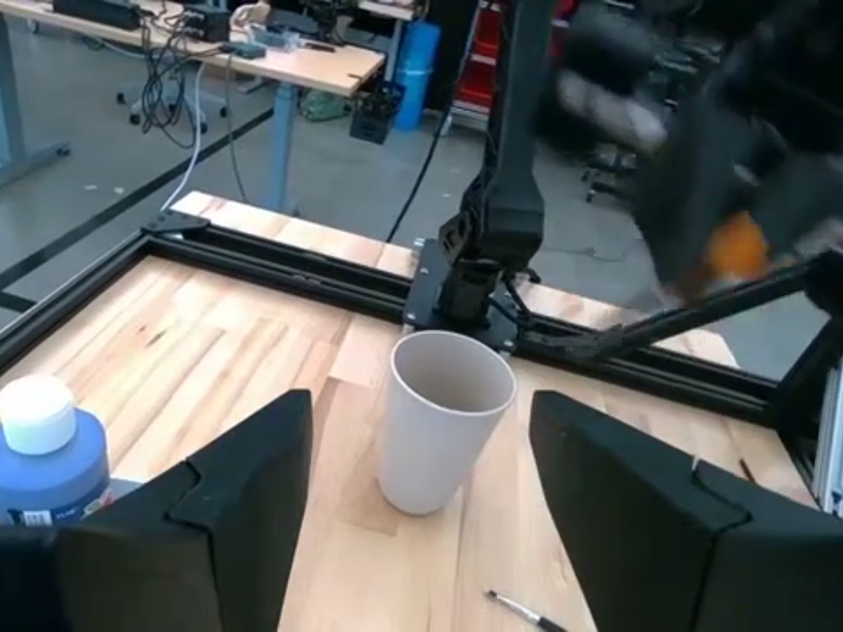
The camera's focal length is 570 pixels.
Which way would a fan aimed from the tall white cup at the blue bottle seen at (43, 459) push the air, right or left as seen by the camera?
left

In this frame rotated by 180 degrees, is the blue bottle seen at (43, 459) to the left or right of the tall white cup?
right

